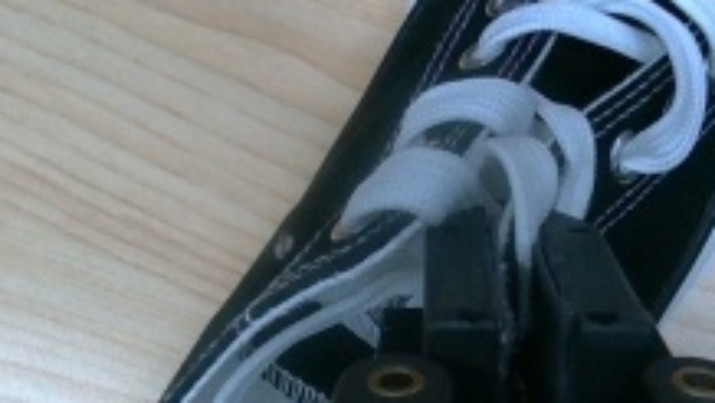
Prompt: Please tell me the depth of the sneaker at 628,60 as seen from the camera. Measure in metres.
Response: 0.134 metres

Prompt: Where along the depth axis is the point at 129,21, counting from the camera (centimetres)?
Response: 20.3 centimetres

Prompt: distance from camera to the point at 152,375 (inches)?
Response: 6.8 inches

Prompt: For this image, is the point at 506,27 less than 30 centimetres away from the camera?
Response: Yes

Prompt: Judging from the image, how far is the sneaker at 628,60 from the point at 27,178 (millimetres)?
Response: 148 millimetres

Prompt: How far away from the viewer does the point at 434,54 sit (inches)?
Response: 5.7 inches

